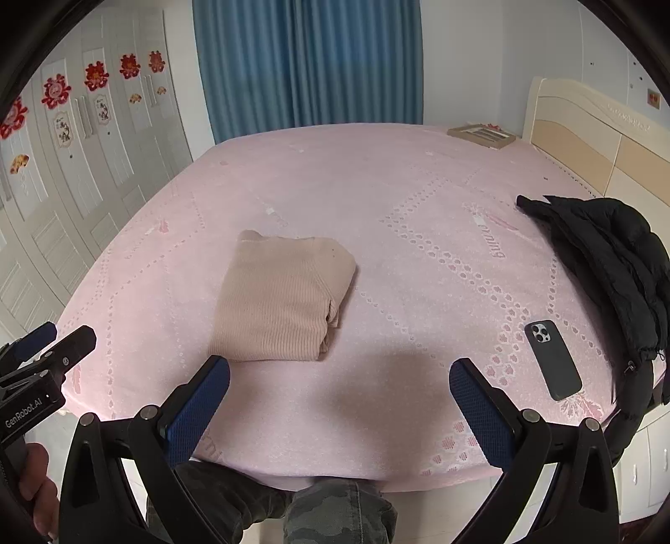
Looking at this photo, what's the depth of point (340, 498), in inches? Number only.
8.6
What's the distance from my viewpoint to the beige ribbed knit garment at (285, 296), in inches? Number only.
14.5
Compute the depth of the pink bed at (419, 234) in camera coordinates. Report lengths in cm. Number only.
56.1
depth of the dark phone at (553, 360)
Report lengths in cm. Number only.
29.9
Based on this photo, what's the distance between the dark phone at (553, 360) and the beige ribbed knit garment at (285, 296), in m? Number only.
0.444
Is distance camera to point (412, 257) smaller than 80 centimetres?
yep
